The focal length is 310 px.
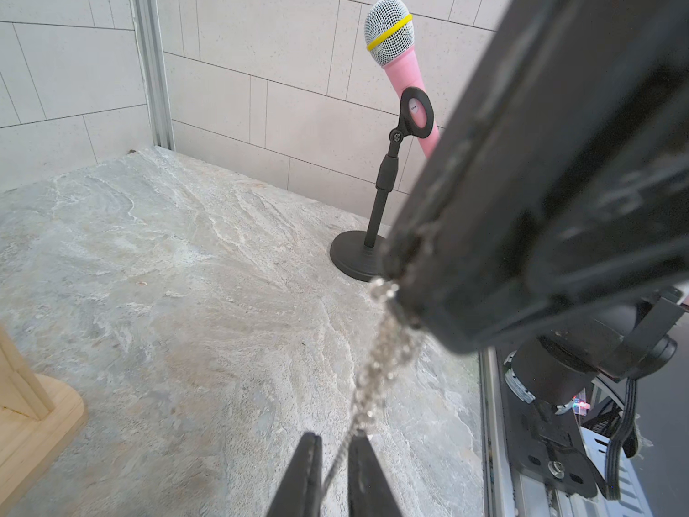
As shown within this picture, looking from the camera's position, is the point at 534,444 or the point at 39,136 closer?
the point at 534,444

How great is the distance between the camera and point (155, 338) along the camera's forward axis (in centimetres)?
30.1

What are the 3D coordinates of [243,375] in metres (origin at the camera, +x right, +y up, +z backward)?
(-0.097, -0.105, -0.289)

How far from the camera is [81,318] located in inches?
11.86

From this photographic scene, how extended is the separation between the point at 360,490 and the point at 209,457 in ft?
0.718

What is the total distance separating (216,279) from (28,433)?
0.675 feet

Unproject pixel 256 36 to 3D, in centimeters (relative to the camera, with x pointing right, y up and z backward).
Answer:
(-15.6, 36.6, -54.4)

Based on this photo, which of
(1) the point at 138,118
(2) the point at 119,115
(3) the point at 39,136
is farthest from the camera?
(1) the point at 138,118

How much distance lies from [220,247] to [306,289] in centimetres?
14.2

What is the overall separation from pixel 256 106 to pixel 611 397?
681 mm

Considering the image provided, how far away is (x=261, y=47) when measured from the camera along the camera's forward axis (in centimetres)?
55.0

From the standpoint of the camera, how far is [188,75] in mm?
615

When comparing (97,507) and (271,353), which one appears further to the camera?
(271,353)

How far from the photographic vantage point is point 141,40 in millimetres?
591

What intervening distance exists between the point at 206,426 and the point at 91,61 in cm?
62.3

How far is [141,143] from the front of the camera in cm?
65.8

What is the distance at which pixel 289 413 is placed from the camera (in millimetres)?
269

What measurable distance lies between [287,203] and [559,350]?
17.67 inches

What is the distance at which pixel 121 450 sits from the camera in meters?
0.221

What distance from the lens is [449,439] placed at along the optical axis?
0.281m

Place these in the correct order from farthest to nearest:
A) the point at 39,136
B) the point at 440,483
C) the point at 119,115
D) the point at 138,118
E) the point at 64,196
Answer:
1. the point at 138,118
2. the point at 119,115
3. the point at 39,136
4. the point at 64,196
5. the point at 440,483

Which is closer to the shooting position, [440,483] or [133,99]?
[440,483]

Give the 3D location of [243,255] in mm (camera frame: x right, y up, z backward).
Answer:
(-143, 2, -426)
